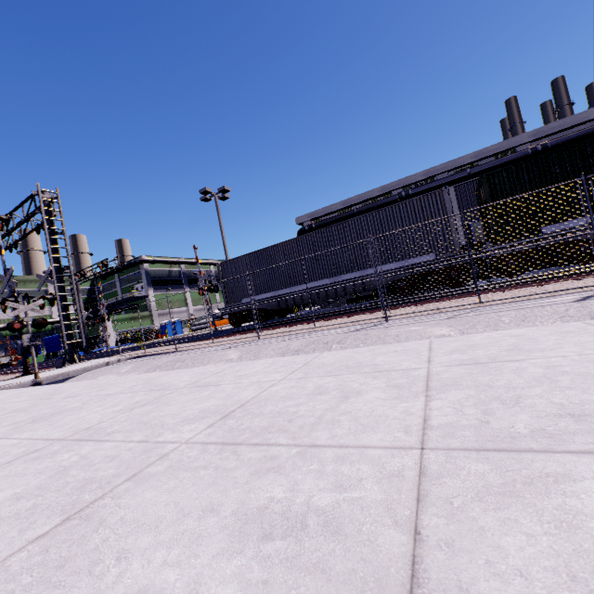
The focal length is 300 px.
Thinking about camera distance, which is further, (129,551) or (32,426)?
(32,426)

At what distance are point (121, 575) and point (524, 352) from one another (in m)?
2.69

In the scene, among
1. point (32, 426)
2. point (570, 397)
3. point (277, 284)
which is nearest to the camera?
point (570, 397)

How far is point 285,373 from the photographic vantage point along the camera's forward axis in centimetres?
320

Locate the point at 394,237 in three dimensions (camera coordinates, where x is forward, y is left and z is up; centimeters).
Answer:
(1255, -414, 253)

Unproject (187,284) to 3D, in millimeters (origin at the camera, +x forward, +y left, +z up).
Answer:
(59750, 22126, 2521)

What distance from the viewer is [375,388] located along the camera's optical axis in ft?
6.95

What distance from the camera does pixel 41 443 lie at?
94.5 inches

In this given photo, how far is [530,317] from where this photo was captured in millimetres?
5035

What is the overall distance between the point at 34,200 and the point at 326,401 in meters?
19.2

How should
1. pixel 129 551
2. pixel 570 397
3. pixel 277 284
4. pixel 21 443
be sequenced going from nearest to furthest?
pixel 129 551
pixel 570 397
pixel 21 443
pixel 277 284

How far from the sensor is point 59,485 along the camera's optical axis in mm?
1557

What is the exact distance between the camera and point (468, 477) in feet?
3.30

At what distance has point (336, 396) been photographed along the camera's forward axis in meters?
2.11

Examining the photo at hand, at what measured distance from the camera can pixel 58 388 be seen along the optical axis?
6016 millimetres

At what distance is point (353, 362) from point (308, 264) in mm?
11758

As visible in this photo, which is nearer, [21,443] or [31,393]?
[21,443]

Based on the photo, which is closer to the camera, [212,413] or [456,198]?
[212,413]

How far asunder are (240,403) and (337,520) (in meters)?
1.60

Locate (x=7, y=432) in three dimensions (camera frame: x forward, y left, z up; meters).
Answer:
(3.03, 2.95, -1.38)

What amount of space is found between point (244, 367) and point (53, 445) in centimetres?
218

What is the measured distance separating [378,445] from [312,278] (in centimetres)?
1336

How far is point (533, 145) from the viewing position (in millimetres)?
22938
